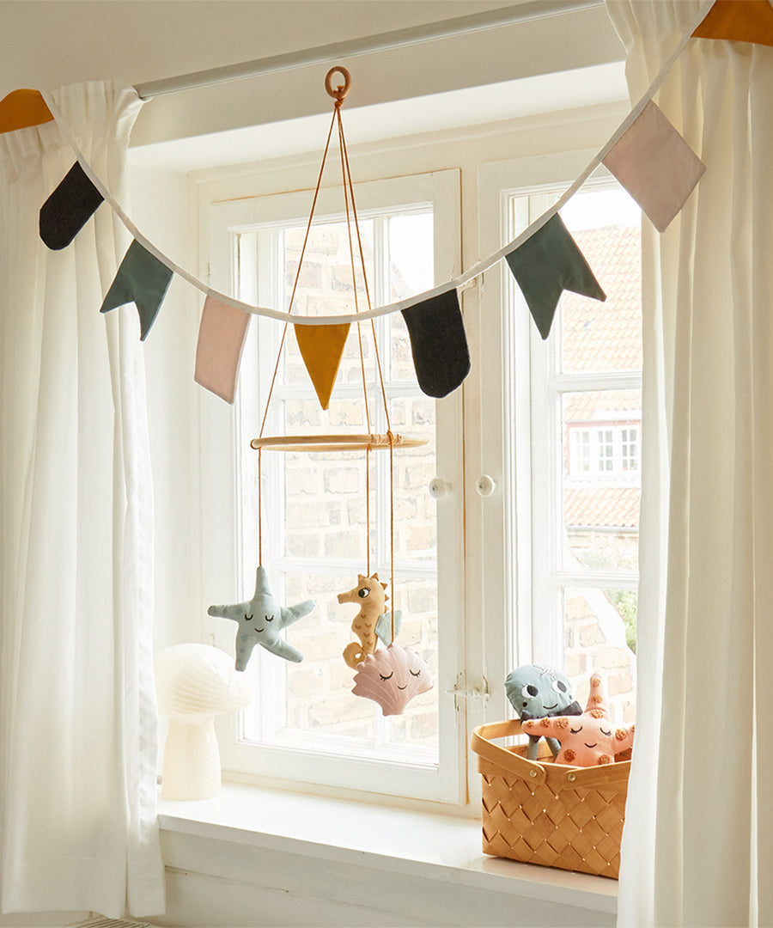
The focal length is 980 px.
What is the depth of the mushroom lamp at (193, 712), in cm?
192.5
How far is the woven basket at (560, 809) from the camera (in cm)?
156.2
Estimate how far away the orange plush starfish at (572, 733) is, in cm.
158.0
